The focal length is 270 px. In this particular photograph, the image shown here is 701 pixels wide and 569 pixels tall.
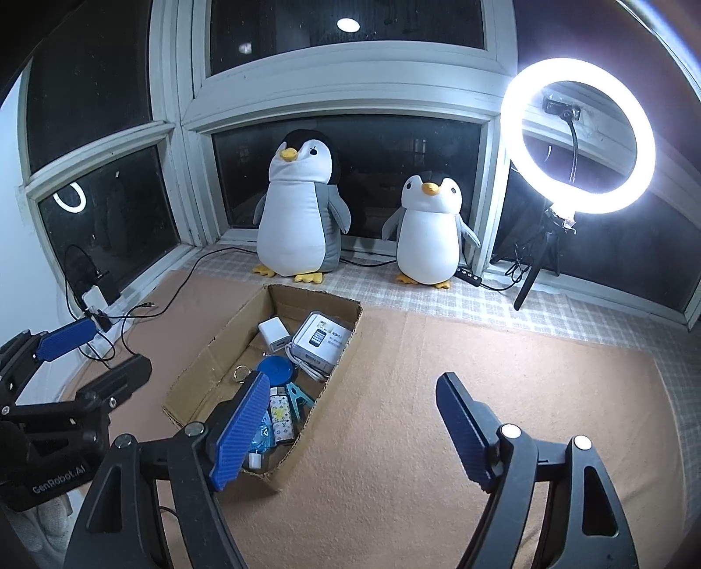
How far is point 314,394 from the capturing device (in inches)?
13.03

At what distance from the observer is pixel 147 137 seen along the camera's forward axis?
0.405 metres

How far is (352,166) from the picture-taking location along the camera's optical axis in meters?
0.526

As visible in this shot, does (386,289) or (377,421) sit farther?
(386,289)

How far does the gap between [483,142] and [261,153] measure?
49.2 cm

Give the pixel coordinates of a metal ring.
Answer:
[242, 373]

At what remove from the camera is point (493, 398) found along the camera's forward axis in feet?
1.034

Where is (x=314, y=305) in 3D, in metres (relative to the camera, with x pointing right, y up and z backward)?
(-0.058, -0.003, -0.412)

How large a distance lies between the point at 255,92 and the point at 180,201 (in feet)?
1.181

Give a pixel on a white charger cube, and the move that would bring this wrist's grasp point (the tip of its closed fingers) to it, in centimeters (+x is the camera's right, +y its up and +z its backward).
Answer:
(274, 334), offset (-11.3, -0.8, -25.0)

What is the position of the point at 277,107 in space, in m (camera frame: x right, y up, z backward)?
(-0.147, 0.391, -0.418)

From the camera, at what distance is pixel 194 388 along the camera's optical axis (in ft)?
0.977

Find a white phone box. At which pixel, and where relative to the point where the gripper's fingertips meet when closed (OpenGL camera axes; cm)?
(322,339), offset (-4.0, -1.1, -22.3)

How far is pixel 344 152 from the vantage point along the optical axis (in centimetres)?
50.8

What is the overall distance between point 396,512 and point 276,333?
0.285m

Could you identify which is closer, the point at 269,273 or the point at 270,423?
the point at 270,423

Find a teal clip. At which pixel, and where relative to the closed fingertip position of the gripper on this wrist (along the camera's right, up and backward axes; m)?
(300, 396), offset (-0.064, -0.078, -0.186)

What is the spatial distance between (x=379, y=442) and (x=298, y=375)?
140 millimetres

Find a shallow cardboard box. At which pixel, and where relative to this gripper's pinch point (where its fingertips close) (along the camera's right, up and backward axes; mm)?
(197, 381), offset (-204, -66, -175)

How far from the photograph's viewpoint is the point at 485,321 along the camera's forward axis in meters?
0.433

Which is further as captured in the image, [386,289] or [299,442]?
[386,289]

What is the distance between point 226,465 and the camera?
6.5cm

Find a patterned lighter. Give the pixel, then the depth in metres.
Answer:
(281,416), 0.289 metres
